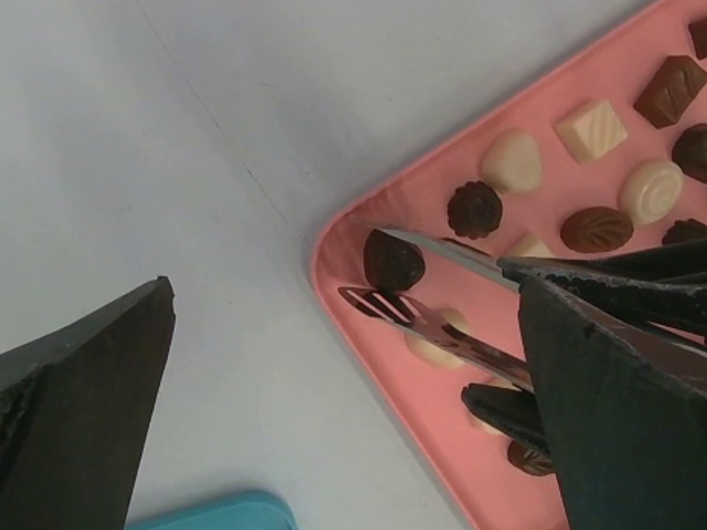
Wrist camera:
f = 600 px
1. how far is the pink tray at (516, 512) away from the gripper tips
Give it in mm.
247
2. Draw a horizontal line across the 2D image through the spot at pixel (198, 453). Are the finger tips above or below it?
above
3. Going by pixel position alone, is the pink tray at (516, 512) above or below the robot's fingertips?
below
